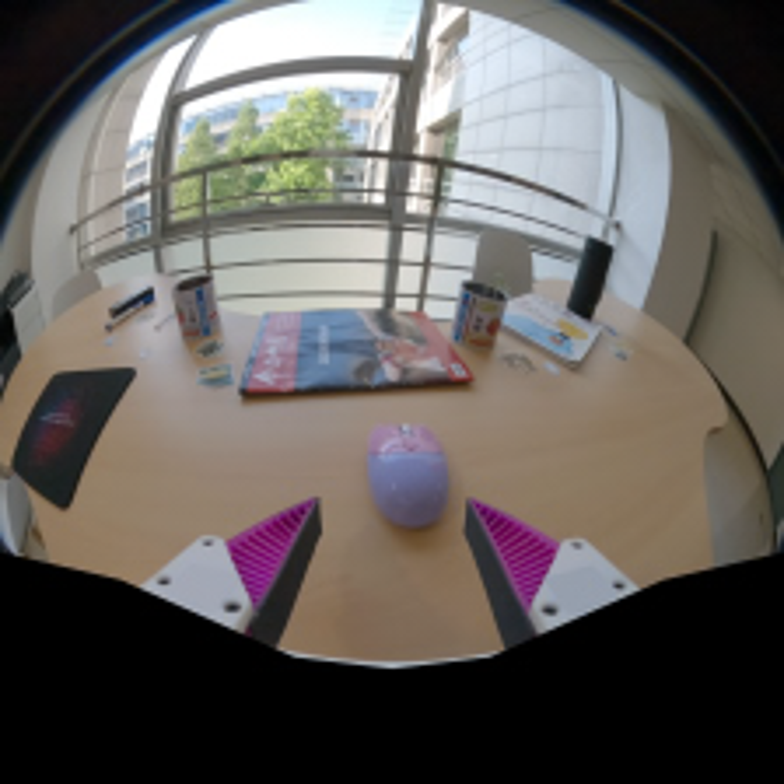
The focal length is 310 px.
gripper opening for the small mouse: 56 mm.
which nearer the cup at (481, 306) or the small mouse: The small mouse.
